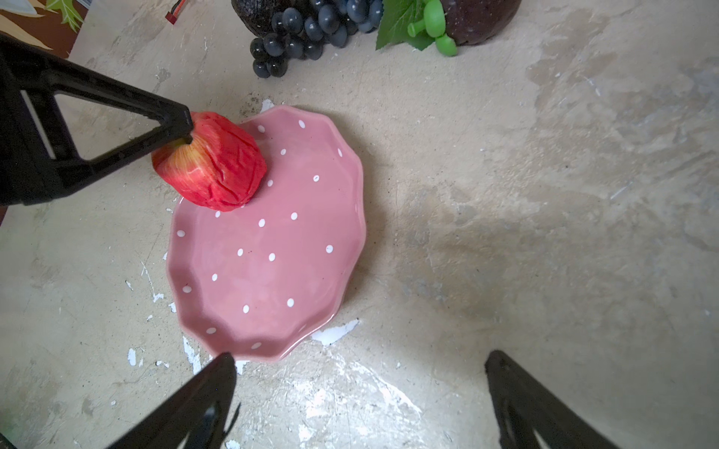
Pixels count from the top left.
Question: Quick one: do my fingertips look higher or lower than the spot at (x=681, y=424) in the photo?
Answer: higher

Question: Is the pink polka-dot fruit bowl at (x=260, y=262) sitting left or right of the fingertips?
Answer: left

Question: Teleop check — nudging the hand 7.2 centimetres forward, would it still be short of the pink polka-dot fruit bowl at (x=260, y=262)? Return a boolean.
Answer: true

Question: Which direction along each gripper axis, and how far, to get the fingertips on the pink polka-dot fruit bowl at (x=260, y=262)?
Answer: left 8.3 centimetres, down 3.3 centimetres and forward 11.2 centimetres

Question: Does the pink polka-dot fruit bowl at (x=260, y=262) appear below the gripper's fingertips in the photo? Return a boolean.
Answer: false

